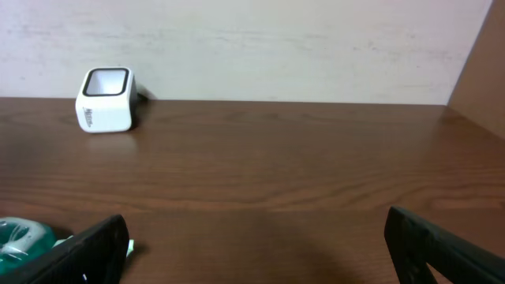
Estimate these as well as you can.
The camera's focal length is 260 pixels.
In the end effector frame, the vertical misalignment between the approach axis and the translucent plastic bottle near [27, 237] is 0.107 m down.
